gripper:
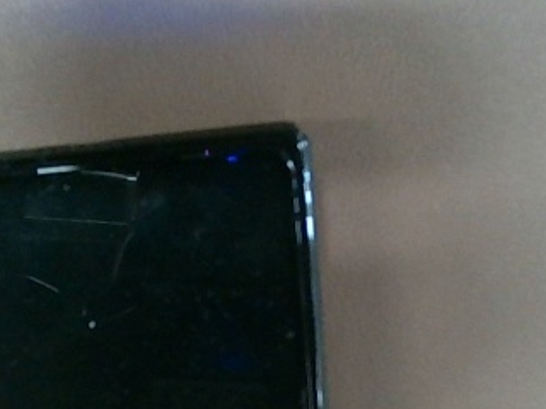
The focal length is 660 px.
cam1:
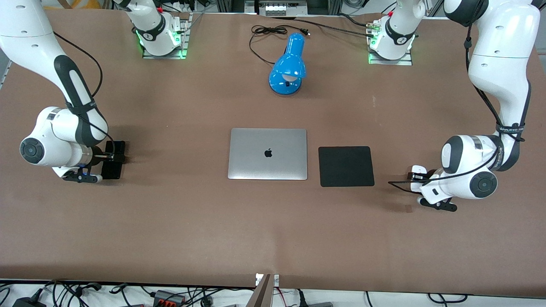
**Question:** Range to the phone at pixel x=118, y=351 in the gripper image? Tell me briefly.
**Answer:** 113 mm or so.

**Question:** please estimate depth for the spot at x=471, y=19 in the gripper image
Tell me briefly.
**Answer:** Approximately 110 mm.

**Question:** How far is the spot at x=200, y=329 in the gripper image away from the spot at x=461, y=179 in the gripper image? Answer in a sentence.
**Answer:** I get 52 mm.

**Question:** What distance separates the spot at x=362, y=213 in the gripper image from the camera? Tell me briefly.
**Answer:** Depth: 118 mm.

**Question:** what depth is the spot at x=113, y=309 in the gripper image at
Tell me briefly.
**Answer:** Close to 111 mm.

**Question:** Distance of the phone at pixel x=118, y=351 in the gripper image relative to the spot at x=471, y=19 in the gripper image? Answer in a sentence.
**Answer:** My estimate is 80 mm.

